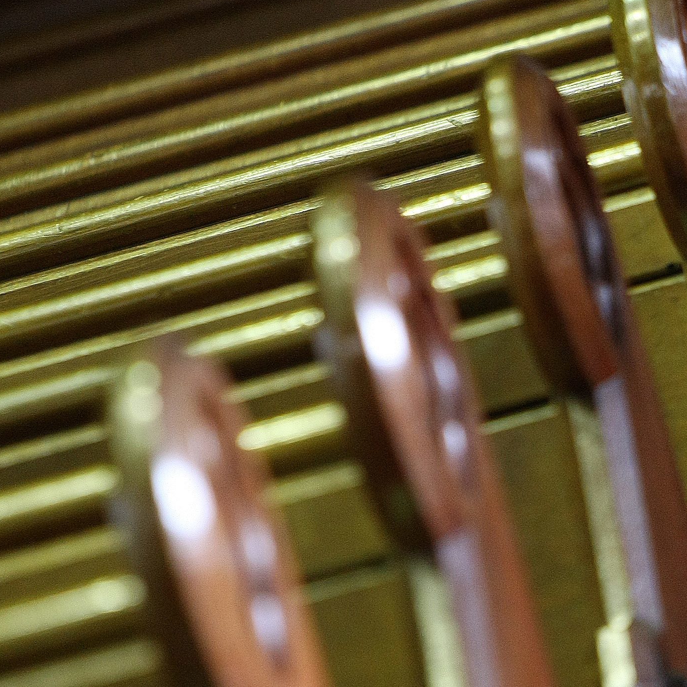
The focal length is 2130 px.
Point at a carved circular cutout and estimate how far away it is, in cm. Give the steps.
Pixel: (395, 364)
Opposite edges: (349, 179), (432, 549)
Apparent span = √((432 − 349)² + (549 − 179)²) = 379 px
Physical span ≈ 12.2 cm
Depth = focal length × physical span / apparent span = 2130 × 12.2 / 379 = 68.6 cm
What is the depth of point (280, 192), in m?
1.143
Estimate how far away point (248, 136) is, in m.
1.227
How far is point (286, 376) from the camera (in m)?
1.009
